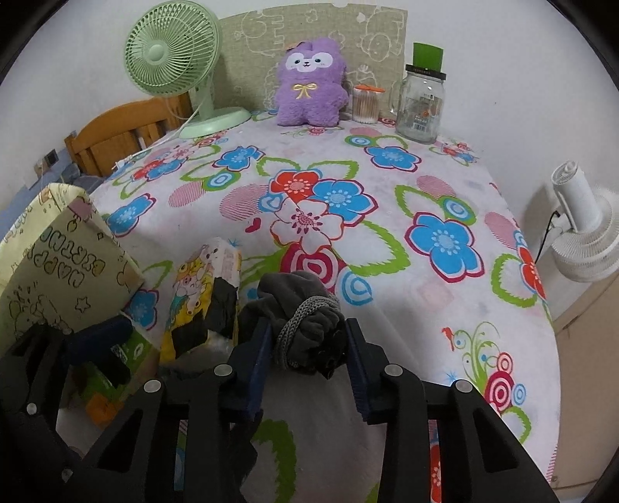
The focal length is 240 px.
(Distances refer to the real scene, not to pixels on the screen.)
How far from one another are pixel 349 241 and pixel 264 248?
0.069 m

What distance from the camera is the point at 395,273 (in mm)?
169

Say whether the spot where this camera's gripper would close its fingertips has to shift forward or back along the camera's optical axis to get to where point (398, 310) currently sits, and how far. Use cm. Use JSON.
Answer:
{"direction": "forward", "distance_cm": 2.0}

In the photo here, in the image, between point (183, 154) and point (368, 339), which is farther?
point (183, 154)

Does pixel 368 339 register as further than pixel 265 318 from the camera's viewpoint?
Yes

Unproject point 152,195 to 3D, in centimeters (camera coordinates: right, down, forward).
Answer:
(-20.9, -9.3, 26.2)

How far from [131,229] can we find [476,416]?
1.054ft

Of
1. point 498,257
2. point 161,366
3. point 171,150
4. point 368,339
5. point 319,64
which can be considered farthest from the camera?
point 171,150

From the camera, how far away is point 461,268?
0.169 metres

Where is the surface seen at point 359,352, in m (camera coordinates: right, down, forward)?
(0.021, 0.035, 0.089)

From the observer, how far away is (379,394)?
6.9 centimetres

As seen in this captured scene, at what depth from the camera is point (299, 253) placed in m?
0.184

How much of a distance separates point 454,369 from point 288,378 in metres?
0.104

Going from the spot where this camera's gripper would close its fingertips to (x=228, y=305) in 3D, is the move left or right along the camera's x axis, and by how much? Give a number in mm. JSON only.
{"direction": "left", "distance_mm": 42}

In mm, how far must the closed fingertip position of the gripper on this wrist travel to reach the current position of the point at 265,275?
40

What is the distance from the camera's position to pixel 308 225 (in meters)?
0.204

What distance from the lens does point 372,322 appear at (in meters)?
0.144

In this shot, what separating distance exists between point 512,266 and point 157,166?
0.518 meters

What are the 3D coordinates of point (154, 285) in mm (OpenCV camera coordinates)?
(-128, 17, 168)

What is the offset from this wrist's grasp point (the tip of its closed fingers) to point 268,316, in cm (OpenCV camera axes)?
(-2.1, -1.1, -1.3)

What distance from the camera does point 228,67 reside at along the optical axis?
0.419m

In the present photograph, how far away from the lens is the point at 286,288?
0.417 feet

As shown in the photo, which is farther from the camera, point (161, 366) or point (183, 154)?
point (183, 154)

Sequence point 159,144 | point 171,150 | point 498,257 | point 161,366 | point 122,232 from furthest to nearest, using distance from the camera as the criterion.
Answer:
point 159,144
point 171,150
point 122,232
point 498,257
point 161,366

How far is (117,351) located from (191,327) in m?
0.071

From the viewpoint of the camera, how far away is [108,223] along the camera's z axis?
0.770ft

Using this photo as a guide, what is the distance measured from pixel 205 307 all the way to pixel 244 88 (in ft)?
1.956
